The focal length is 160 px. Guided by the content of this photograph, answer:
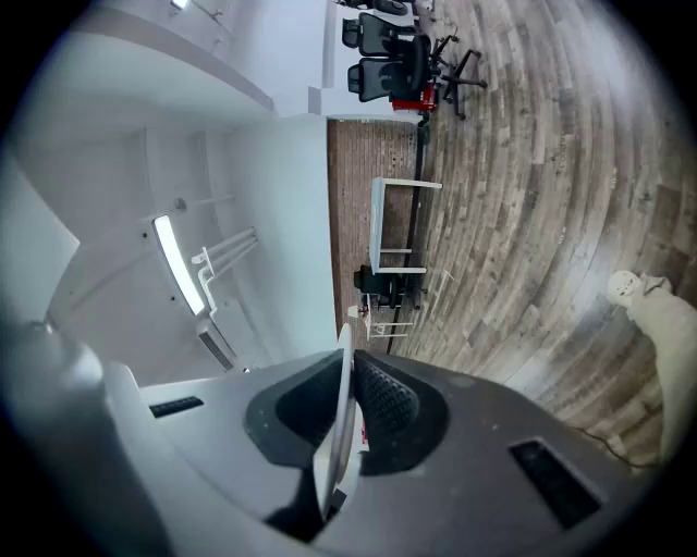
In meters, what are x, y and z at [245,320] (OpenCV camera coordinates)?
(-1.853, 0.816, 2.587)

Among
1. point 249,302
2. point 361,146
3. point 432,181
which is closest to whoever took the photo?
point 432,181

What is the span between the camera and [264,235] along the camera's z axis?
2835 mm

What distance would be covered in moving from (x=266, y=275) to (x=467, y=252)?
3.455 m

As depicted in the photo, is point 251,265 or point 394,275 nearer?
point 394,275

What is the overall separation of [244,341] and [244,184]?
2.765 metres

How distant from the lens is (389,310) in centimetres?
349.8

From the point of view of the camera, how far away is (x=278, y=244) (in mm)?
2909

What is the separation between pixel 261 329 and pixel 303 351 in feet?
4.960

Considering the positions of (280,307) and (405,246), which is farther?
(280,307)

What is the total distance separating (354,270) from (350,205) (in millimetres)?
1254

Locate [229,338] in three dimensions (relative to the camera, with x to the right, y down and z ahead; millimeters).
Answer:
(-1875, 1002, 2130)

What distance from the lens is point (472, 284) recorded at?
1269mm

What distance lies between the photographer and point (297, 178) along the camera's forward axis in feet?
7.662

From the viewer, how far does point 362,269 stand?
300.7cm

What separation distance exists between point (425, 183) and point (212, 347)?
355.1cm

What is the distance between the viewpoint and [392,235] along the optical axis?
286.9 centimetres

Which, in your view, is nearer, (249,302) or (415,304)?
(415,304)

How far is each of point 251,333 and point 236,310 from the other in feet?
2.236

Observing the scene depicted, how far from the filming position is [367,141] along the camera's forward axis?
6.999ft

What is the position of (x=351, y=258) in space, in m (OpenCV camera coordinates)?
(0.026, -0.313, 3.138)

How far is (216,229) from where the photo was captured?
2260mm

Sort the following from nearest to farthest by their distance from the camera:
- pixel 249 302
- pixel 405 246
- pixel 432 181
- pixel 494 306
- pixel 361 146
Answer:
1. pixel 494 306
2. pixel 432 181
3. pixel 361 146
4. pixel 405 246
5. pixel 249 302
